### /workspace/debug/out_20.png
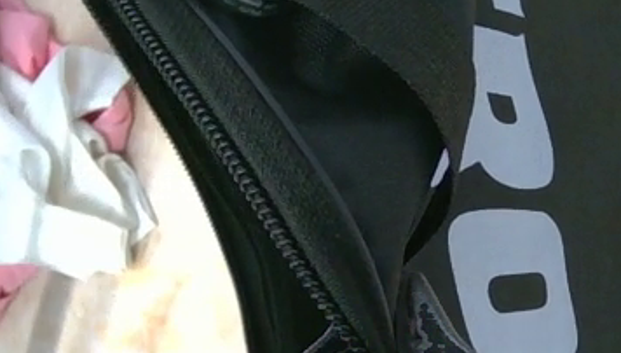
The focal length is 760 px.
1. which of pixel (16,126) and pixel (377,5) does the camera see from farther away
pixel (16,126)
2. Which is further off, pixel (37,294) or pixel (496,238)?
pixel (37,294)
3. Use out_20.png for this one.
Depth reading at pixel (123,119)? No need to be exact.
about 51 centimetres
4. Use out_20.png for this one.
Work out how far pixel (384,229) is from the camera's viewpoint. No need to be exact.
about 11 centimetres
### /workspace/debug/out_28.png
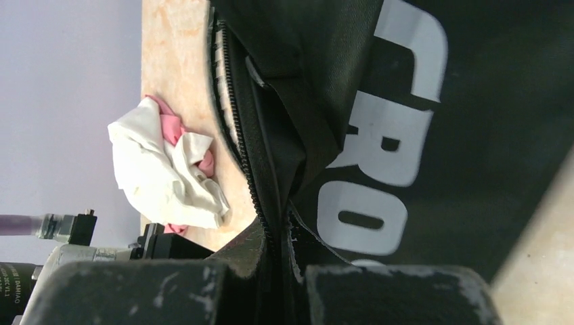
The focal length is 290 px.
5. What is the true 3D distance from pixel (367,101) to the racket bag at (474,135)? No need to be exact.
about 8 centimetres
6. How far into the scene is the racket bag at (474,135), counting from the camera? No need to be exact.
about 20 centimetres
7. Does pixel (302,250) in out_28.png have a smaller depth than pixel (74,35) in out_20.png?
yes
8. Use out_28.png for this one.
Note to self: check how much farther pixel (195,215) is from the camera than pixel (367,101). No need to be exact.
about 20 centimetres
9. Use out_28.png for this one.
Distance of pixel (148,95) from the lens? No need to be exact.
about 55 centimetres
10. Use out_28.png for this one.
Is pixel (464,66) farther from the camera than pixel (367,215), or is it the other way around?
pixel (367,215)
